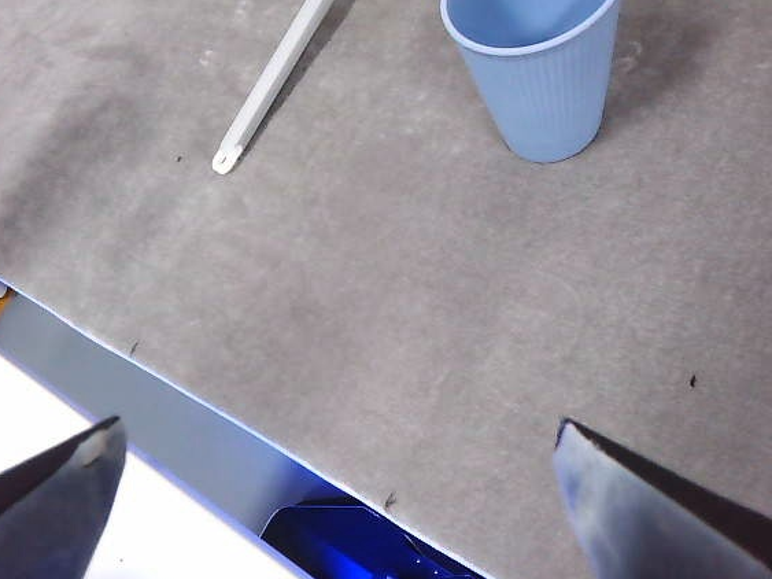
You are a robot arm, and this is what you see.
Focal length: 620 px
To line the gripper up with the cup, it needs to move 102 mm to the right.
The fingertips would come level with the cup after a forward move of 202 mm.
